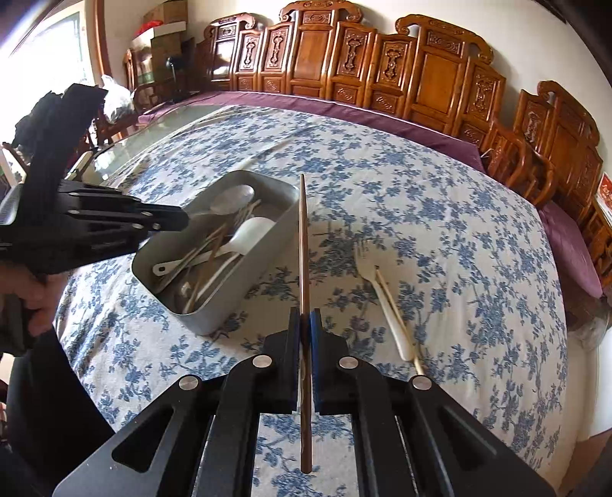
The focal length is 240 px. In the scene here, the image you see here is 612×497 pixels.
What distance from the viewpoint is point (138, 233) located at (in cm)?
12.6

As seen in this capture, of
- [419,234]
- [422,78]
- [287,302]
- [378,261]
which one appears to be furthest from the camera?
[422,78]

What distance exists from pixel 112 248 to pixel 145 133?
799 millimetres

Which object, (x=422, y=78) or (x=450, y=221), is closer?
(x=450, y=221)

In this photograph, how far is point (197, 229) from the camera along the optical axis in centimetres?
29.9

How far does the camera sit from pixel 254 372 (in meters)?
0.071

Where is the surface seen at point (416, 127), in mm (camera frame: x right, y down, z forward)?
(530, -622, 902)

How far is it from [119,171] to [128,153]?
128 mm

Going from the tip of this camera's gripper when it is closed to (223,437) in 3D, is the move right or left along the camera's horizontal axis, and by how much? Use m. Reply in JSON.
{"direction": "left", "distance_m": 0.022}

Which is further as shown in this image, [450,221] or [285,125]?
[285,125]

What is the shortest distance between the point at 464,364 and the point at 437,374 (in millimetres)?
40

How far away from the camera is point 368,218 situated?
1.108 ft

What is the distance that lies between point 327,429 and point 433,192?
16.69 inches

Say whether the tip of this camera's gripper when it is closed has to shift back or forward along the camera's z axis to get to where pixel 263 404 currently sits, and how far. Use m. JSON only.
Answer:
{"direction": "back", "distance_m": 0.065}

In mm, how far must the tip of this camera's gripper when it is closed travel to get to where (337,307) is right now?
129

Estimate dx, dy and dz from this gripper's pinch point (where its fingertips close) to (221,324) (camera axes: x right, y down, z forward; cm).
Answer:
(-8.9, 3.4, 10.2)

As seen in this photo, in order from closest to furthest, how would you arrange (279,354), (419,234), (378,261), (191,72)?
(279,354)
(378,261)
(419,234)
(191,72)

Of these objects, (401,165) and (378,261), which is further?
(401,165)

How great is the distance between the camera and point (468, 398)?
0.588ft

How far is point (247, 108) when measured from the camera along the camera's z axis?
2.150ft

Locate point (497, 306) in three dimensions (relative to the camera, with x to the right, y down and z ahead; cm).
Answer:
(27.5, 6.8, 24.8)

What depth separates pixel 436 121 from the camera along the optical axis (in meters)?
0.900

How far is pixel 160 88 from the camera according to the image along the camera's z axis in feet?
3.746

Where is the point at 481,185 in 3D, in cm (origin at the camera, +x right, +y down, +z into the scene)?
(43.3, -17.6, 43.6)

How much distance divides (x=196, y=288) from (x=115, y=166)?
549 mm

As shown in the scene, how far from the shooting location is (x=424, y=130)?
2.888ft

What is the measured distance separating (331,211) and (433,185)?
0.241 meters
